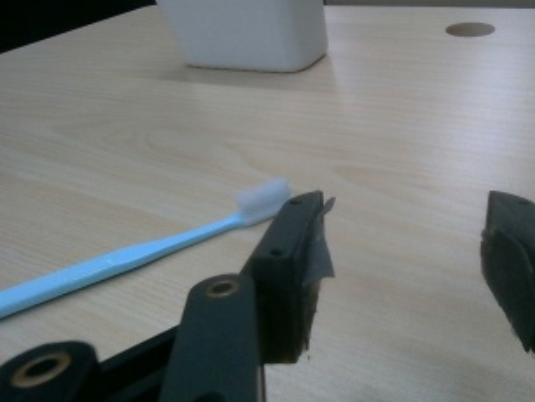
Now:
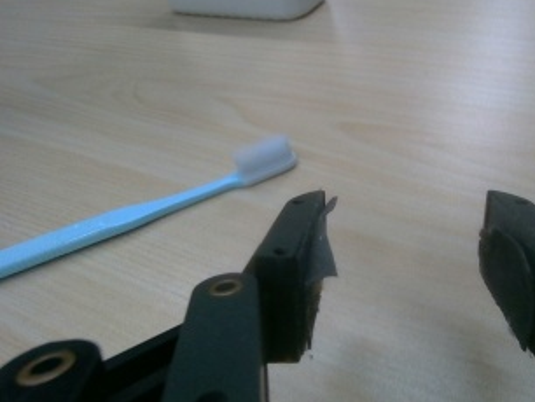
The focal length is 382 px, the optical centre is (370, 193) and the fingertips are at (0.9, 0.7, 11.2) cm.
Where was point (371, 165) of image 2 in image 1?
[365, 206]
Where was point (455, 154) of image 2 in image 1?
[445, 196]
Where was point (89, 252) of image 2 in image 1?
[96, 289]
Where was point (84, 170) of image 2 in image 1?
[96, 211]
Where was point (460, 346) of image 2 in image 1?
[446, 379]
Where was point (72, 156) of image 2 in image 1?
[85, 198]
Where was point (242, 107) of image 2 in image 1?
[246, 152]
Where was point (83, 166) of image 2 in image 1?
[95, 207]
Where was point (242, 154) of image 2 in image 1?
[244, 195]
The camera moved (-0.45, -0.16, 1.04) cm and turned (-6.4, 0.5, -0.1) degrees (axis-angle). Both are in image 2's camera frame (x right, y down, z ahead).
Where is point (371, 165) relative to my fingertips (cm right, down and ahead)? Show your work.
Match in image 1: (365, 206)
Lens distortion: small
With the camera's turn undone = (365, 206) rotated by (6.4, -0.5, 0.1) degrees = (362, 163)
Shift in x = 362 − 371 = -9 px, too small to triangulate
Depth ≈ 18.0 cm
Right of the camera = (x − centre x) × depth ÷ focal length = (371 − 370) × 18.0 ÷ 382 = 0.0 cm
Down from the camera = (y − centre y) × depth ÷ focal length = (165 − 193) × 18.0 ÷ 382 = -1.3 cm
From the fingertips = (right, down, depth) − fingertips = (0.0, -1.3, 18.0) − (0.9, 0.7, 11.2) = (-0.9, -2.0, 6.8) cm
Between the fingers? no
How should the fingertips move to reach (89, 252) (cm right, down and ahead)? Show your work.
Match in image 1: (96, 289)
Lens distortion: small
With the camera's turn undone = (96, 289) rotated by (6.4, -0.5, 0.1) degrees = (97, 245)
Shift in x = 97 − 89 = 8 px, too small to triangulate
Depth ≈ 15.7 cm
Right of the camera ≈ -11.7 cm
Down from the camera ≈ 2.4 cm
From the fingertips = (right, down, depth) − fingertips = (-11.7, 2.4, 15.7) − (0.9, 0.7, 11.2) = (-12.6, 1.7, 4.5) cm
Between the fingers? no
